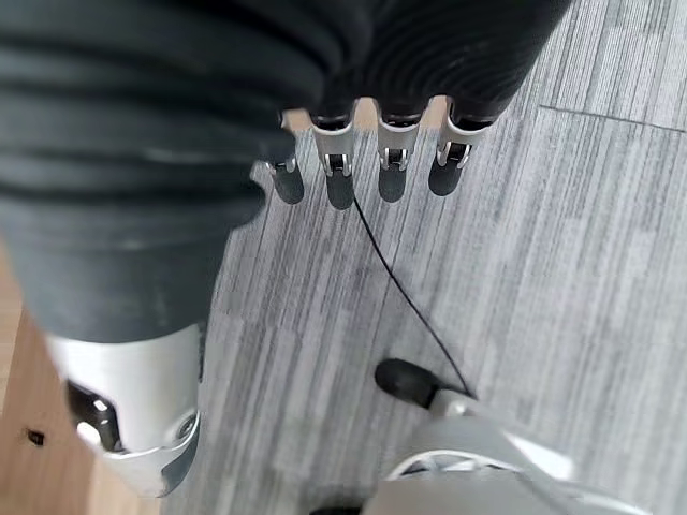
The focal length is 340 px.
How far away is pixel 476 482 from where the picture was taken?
0.236 meters

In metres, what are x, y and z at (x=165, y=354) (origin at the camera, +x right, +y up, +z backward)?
(-0.031, -0.016, -0.067)

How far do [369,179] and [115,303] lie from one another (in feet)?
1.929

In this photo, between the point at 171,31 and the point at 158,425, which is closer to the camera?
the point at 171,31

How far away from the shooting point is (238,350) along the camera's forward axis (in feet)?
2.109

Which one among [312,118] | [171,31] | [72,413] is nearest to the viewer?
[171,31]

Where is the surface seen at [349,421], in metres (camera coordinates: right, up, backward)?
(0.039, -0.260, -0.606)

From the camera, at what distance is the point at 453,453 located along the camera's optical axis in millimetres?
269

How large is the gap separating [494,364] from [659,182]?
38.2 cm

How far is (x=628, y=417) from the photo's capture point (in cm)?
53.2

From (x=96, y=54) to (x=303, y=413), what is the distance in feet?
2.118

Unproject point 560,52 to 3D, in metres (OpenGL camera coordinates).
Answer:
(0.379, 0.362, -0.551)

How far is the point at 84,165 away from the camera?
0.135ft

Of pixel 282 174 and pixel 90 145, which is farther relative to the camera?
pixel 282 174

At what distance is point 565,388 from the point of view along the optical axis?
549 millimetres

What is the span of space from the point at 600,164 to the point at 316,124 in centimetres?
60.8

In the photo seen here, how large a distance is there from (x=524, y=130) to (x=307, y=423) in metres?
0.624

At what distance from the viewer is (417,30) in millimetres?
61

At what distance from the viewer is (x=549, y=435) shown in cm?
55.1

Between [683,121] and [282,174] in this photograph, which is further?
[683,121]

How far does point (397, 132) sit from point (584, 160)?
575 mm

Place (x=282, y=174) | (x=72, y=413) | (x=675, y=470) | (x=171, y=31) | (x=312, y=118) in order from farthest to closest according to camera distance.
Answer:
(x=675, y=470), (x=282, y=174), (x=312, y=118), (x=72, y=413), (x=171, y=31)

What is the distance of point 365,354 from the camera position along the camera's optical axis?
60.3 cm
